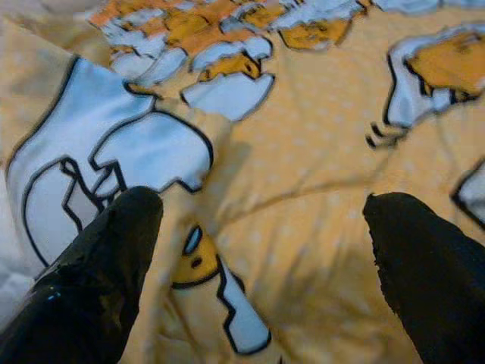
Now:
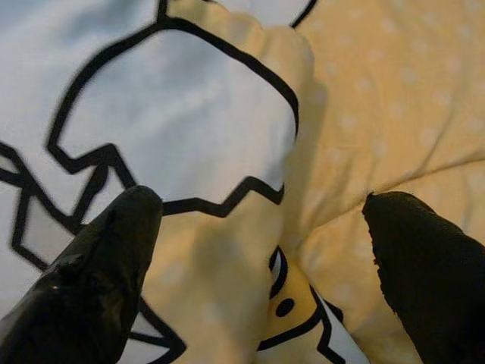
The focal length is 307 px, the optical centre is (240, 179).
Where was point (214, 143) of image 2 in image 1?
[165, 163]
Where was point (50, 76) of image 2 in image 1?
[97, 131]
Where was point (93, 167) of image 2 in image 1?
[105, 168]
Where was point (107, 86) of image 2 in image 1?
[120, 136]
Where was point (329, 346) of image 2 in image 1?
[224, 293]
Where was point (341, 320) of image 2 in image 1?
[235, 279]
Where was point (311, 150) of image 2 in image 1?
[231, 179]
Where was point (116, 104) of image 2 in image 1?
[122, 143]
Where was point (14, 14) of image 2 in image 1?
[90, 108]
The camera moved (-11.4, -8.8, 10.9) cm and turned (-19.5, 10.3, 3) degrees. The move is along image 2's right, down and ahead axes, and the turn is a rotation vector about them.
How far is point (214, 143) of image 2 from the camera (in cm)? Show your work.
Same point in image 1: (165, 163)
Lens distortion: small
Without the rotation = (165, 163) rotated by (19.5, -10.3, -3) degrees = (90, 53)
Parallax in x = 90 - 214 = -124 px
Pixels from centre = 90 - 240 = -150 px
Depth = (focal length · move right - pixels from centre · move ahead) / parallax = (307 · (-11.4) - (-150) · 10.9) / (-124) = (-3499.8 - (-1635)) / (-124) = -1864.8 / (-124) = 15.0 cm
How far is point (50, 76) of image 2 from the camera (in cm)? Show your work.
Same point in image 1: (97, 131)
Lens distortion: small
Without the rotation = (97, 131) rotated by (19.5, -10.3, -3) degrees = (-9, 11)
Parallax in y = 11 - 76 = -65 px
Pixels from centre = 11 - 179 = -168 px
Depth = (focal length · move down - pixels from centre · move ahead) / parallax = (307 · (-8.8) - (-168) · 10.9) / (-65) = (-2701.6 - (-1831.2)) / (-65) = -870.4 / (-65) = 13.4 cm
